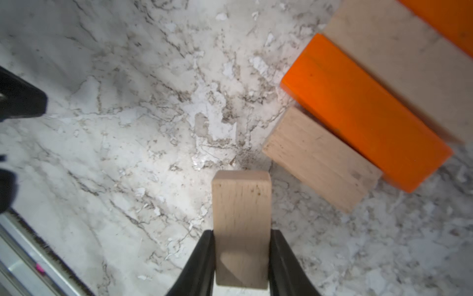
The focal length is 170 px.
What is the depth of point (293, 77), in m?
0.09
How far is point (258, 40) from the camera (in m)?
0.10
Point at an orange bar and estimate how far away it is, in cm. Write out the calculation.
Position in the image: (324, 80)
Edge pixels: (298, 57), (430, 174)
Size in the image = √((430 - 298)² + (174 - 57)²) = 176 px
True size ≈ 8.8 cm
Depth = focal length · true size / size in the image = 170 · 8.8 / 176 = 8.5 cm
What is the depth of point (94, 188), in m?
0.13
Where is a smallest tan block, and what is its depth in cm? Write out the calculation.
Position in the image: (301, 146)
Edge pixels: (276, 127), (365, 194)
Size in the image = √((365 - 276)² + (194 - 127)²) = 111 px
True size ≈ 5.9 cm
Depth = focal length · true size / size in the image = 170 · 5.9 / 111 = 9.0 cm
